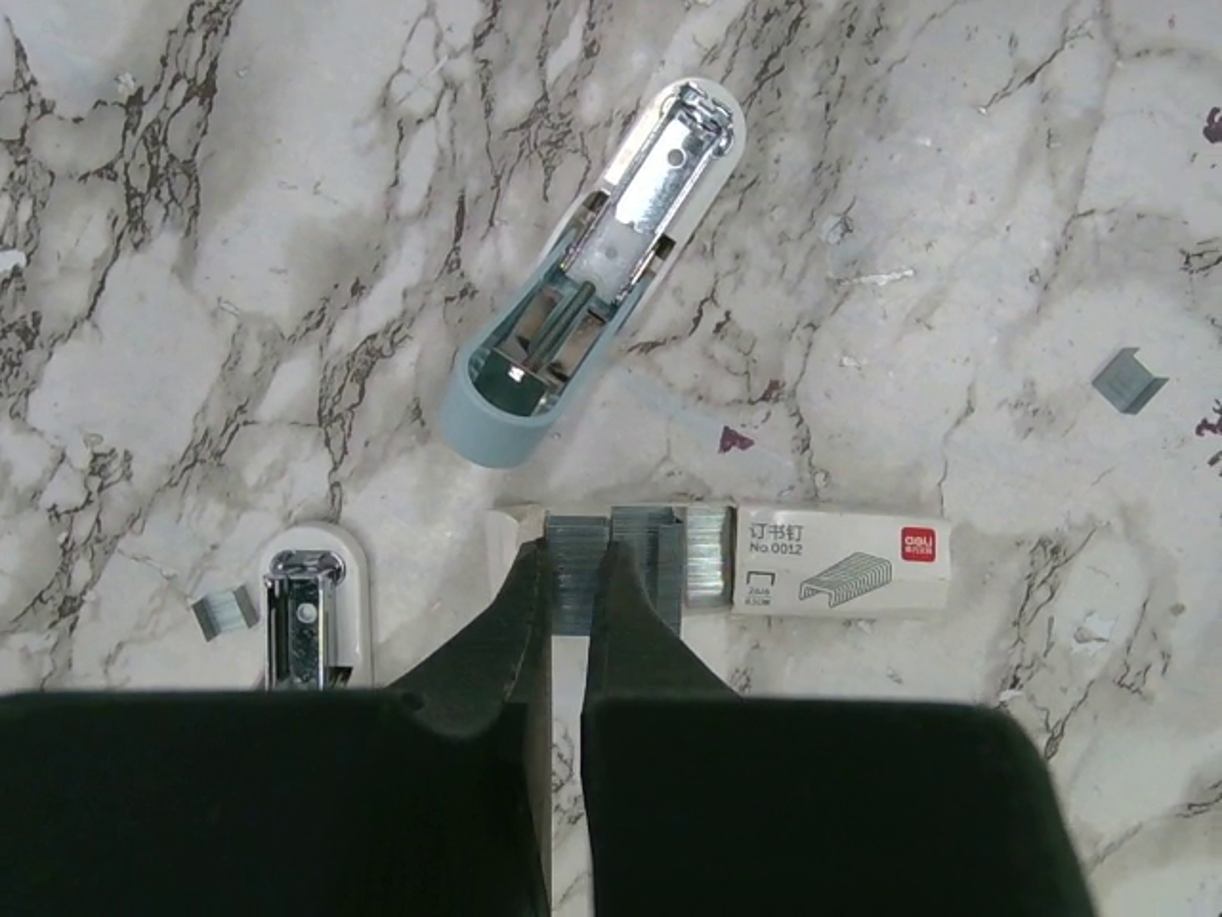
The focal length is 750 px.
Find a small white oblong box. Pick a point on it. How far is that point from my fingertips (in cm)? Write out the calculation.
Where the fingertips would meet: pixel (583, 562), depth: about 14.9 cm
Small white oblong box: pixel (804, 562), depth: about 19.0 cm
Ahead = object depth - fingertip depth = 19.0 - 14.9 = 4.1 cm
Right of the fingertips: about 5.4 cm
Down from the fingertips: about 0.5 cm
Total distance = sqrt(ahead^2 + right^2 + down^2) = sqrt(4.1^2 + 5.4^2 + 0.5^2) = 6.8 cm
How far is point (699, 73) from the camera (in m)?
0.192
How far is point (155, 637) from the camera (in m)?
0.209
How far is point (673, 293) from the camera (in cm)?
19.9
